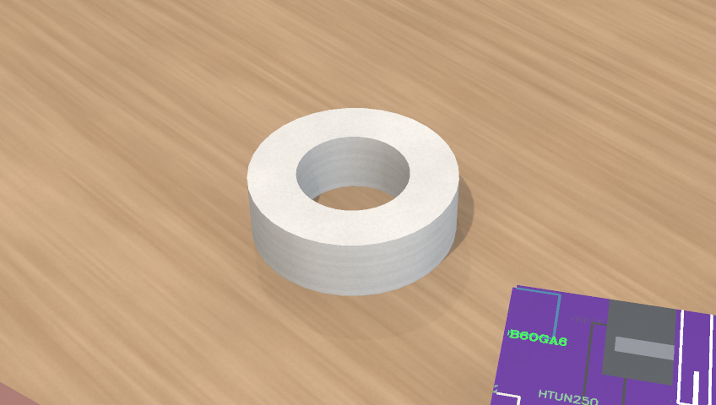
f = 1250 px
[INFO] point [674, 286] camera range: 341 millimeters
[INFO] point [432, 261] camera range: 345 millimeters
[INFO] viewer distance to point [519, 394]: 280 millimeters
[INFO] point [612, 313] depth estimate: 298 millimeters
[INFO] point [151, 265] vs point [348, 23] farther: point [348, 23]
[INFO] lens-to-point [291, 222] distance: 334 millimeters
